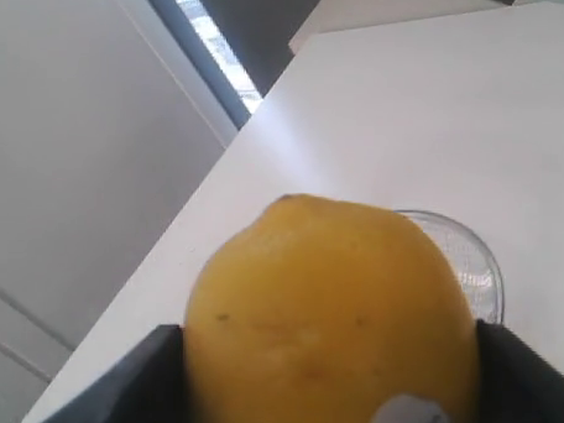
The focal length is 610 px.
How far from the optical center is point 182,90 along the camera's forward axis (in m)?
1.243

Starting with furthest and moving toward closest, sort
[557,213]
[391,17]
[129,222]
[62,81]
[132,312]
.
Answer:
[129,222] > [62,81] > [391,17] > [132,312] > [557,213]

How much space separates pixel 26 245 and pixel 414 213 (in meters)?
0.728

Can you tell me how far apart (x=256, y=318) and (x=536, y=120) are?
57.2 centimetres

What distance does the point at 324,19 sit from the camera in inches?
41.34

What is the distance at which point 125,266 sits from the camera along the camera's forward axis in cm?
115.4

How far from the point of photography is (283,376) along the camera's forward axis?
3.72 inches

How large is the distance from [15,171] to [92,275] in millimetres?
224

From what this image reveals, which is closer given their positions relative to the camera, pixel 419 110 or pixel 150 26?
pixel 419 110

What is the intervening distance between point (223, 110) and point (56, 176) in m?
0.417

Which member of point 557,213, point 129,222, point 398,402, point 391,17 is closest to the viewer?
point 398,402

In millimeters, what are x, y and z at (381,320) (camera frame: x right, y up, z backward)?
(16, -17, -96)

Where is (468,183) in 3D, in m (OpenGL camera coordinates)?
(0.180, 0.027, -0.580)

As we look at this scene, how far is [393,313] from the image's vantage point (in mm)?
97

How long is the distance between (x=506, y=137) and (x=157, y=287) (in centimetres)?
40.5

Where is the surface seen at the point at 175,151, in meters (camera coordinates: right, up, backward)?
(-0.214, 0.121, -1.243)

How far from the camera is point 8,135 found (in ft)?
3.194

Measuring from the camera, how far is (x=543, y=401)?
85 millimetres

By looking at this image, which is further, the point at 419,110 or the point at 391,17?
the point at 391,17

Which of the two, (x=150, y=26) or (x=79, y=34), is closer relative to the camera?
(x=79, y=34)

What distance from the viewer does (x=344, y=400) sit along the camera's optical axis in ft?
0.304

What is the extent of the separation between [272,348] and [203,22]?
48.95 inches

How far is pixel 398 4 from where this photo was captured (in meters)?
0.932
